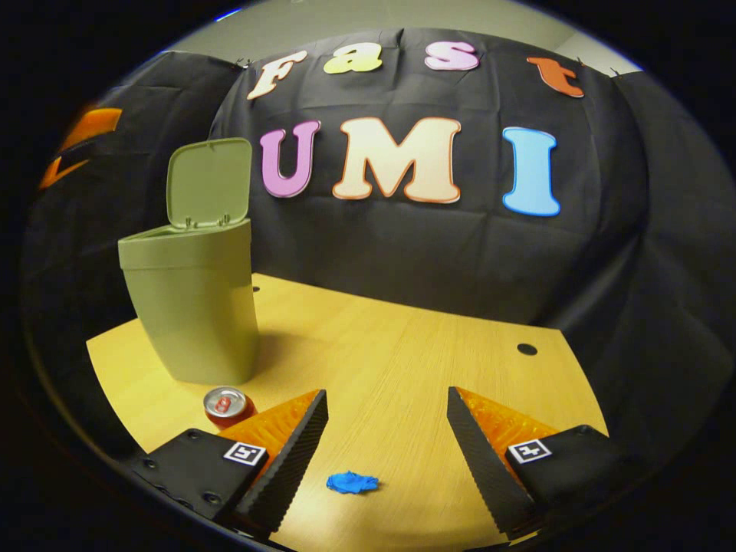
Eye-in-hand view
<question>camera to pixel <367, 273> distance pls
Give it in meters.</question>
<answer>0.82 m</answer>
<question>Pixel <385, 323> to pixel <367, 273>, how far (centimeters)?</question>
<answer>23 cm</answer>
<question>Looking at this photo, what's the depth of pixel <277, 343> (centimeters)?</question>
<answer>54 cm</answer>
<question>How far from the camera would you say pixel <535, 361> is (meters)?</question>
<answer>0.47 m</answer>
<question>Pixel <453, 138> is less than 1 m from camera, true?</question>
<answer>yep</answer>
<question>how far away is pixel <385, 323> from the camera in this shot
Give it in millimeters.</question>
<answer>670 mm</answer>
